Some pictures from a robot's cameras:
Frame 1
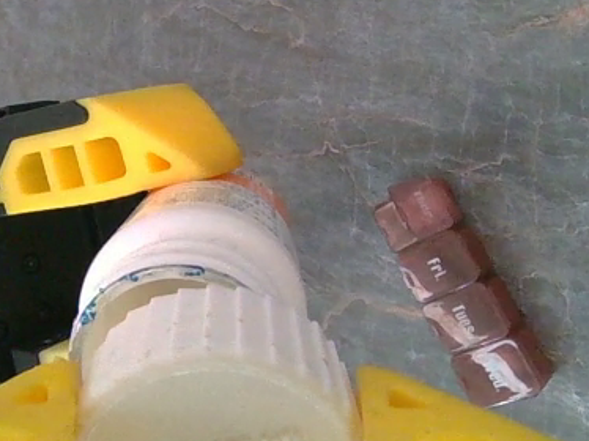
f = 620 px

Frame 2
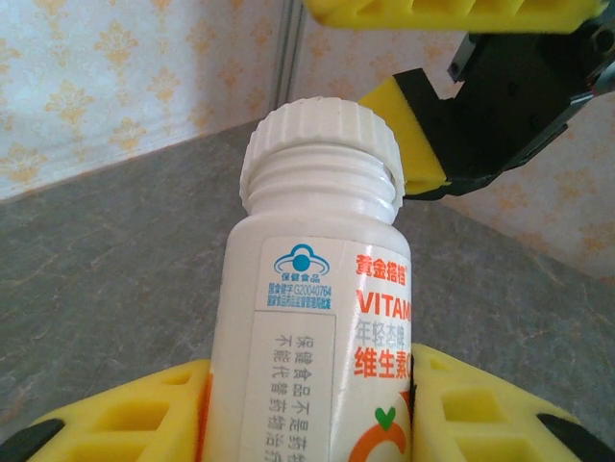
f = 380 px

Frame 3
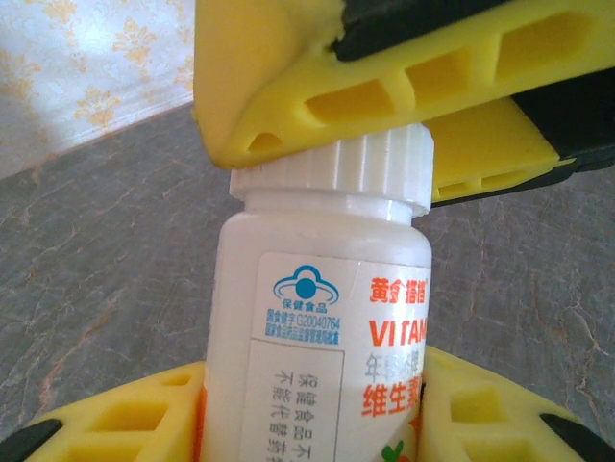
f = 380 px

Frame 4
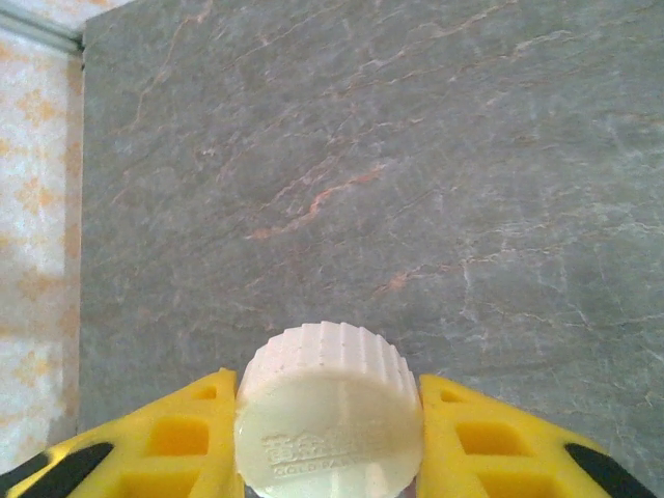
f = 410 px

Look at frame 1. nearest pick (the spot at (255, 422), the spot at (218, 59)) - the spot at (255, 422)
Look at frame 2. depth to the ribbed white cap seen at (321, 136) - 7.8 cm
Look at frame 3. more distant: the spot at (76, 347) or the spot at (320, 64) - the spot at (76, 347)
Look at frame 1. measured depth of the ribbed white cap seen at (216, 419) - 7.7 cm
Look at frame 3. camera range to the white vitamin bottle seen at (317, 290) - 6.4 cm
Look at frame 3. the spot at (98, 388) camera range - 26.6 cm
